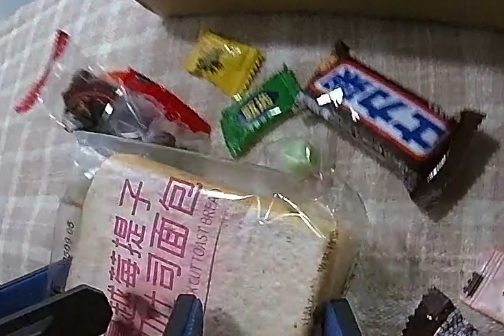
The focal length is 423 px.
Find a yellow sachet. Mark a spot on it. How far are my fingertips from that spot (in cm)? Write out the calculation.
Where the fingertips would meet: at (259, 318), depth ≈ 12.9 cm
Yellow sachet: at (220, 61), depth ≈ 21.4 cm
Forward = object depth − fingertip depth = 21.4 − 12.9 = 8.5 cm
Right of the fingertips ≈ -2.0 cm
Down from the fingertips ≈ -11.1 cm
Distance = √(forward² + right² + down²) = √(8.5² + (-2.0)² + (-11.1)²) = 14.1 cm
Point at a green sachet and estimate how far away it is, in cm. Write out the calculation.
Location: (261, 109)
Edges: (224, 140), (298, 80)
Apparent size = √((298 − 224)² + (140 − 80)²) = 95 px
Actual size ≈ 4.6 cm
Depth = focal length × actual size / apparent size = 423 × 4.6 / 95 = 20.5 cm
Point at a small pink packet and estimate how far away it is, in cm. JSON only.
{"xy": [501, 290], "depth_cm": 13.0}
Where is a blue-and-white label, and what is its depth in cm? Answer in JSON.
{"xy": [385, 119], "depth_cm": 15.0}
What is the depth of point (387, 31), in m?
0.176
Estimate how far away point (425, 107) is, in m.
0.144
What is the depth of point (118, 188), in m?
0.149
